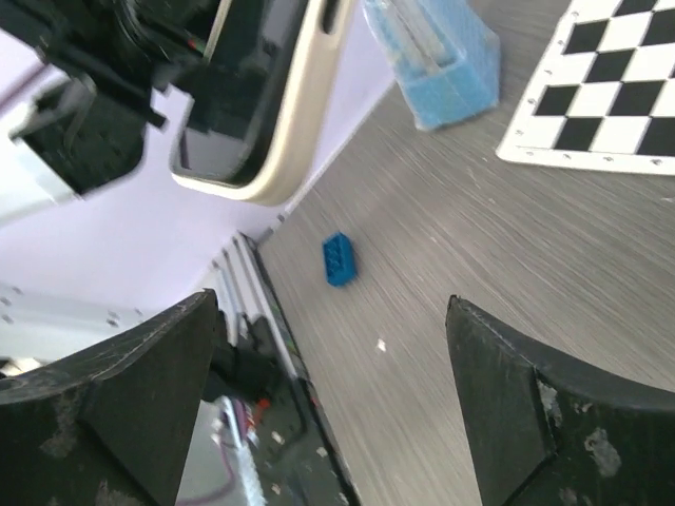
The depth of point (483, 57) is 50.1 cm.
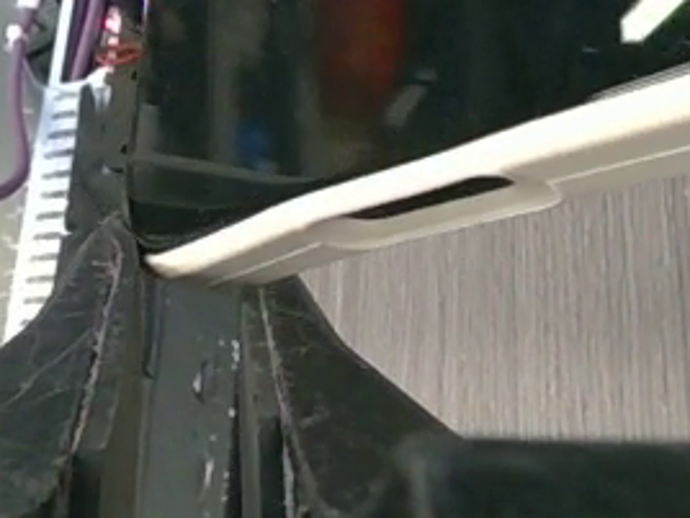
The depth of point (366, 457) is 8.1 cm.
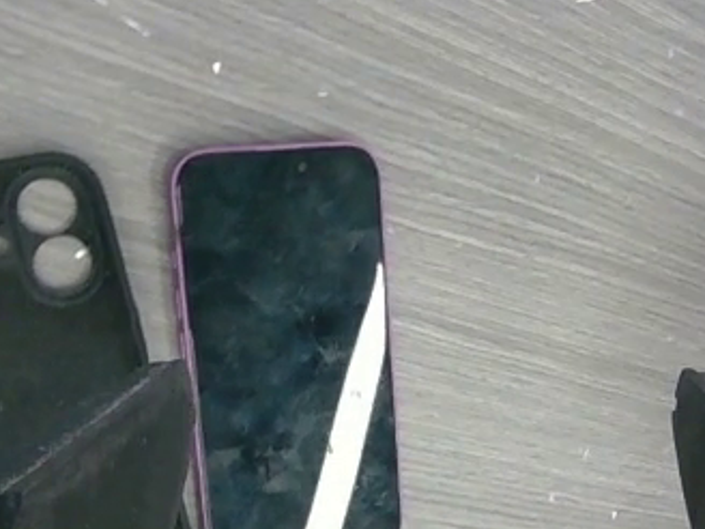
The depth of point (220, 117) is 30.8 cm.
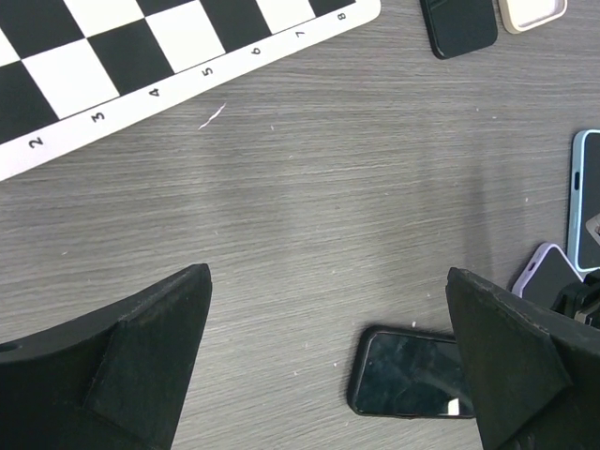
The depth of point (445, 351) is 35.9 cm.
